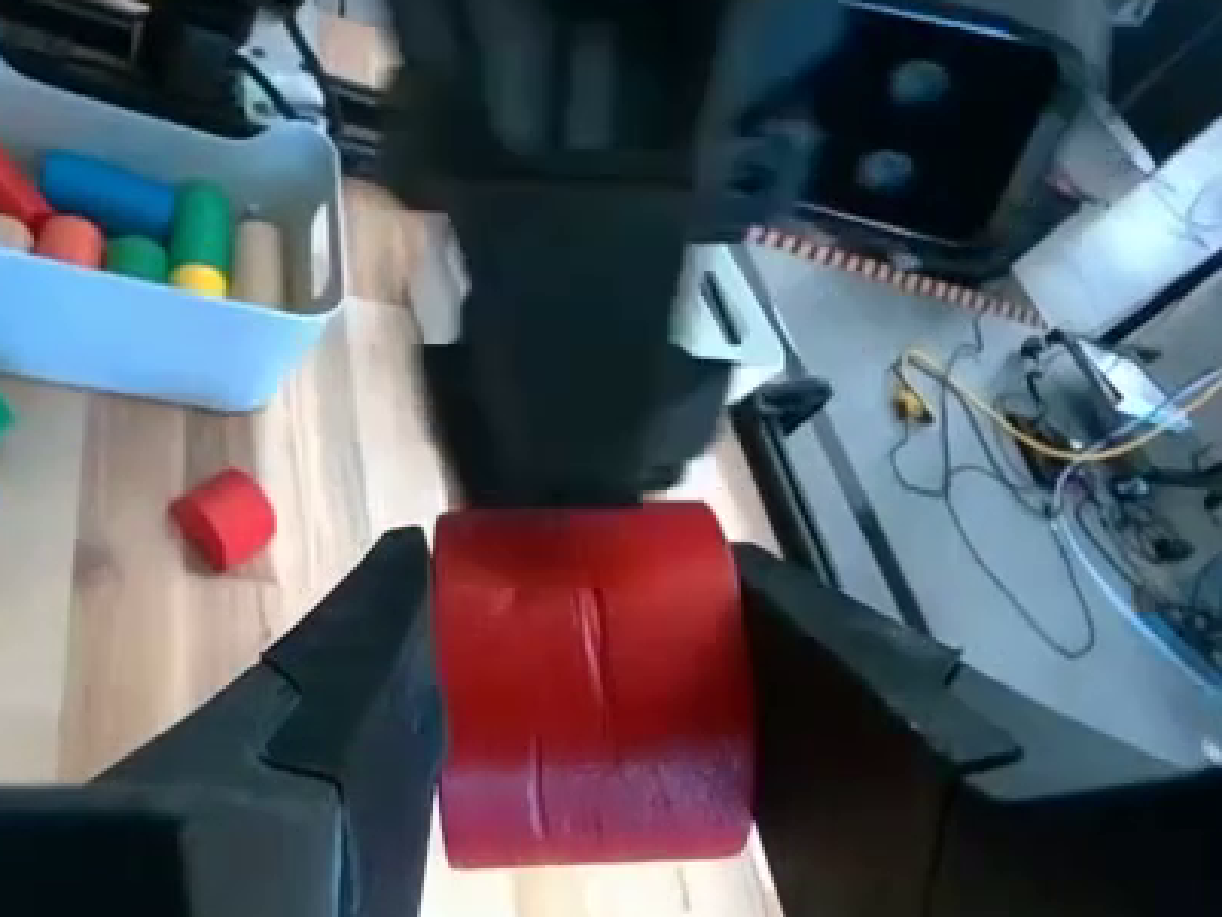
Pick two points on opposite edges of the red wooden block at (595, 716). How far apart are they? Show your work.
Real size ≈ 3.4 cm
Endpoints: (588, 509), (600, 862)
Apparent size = √((600 - 588)² + (862 - 509)²) = 353 px
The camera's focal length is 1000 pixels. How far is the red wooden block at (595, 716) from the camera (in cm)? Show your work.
Depth = focal length × real size / apparent size = 1000 × 3.4 / 353 = 9.6 cm
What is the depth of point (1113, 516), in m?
2.785
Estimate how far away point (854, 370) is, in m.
2.634
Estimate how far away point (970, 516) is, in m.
2.446
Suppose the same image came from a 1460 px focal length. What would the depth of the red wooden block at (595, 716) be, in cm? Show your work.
Depth = focal length × real size / apparent size = 1460 × 3.4 / 353 = 14.1 cm
